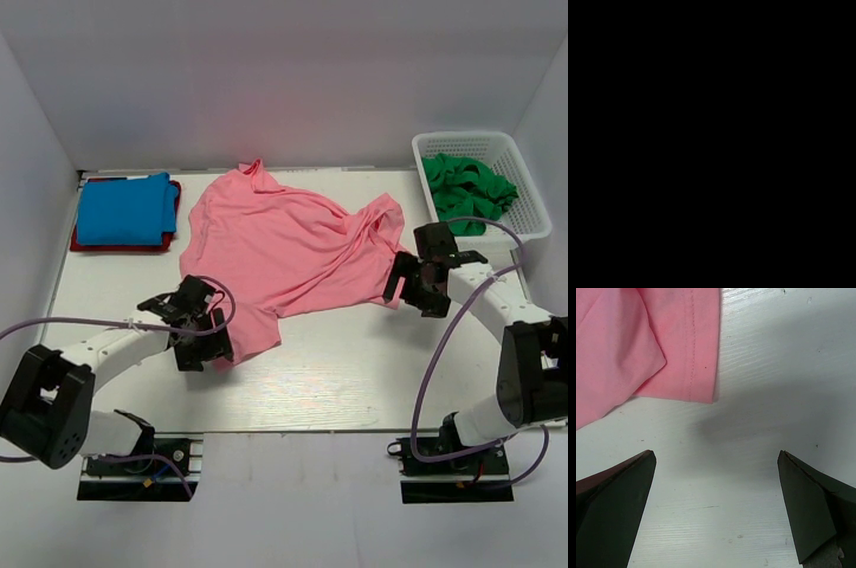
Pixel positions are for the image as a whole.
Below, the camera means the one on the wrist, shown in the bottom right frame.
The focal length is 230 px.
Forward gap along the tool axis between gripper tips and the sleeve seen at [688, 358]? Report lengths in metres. 0.063 metres
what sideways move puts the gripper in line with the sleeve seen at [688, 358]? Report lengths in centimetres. left by 2.1 centimetres
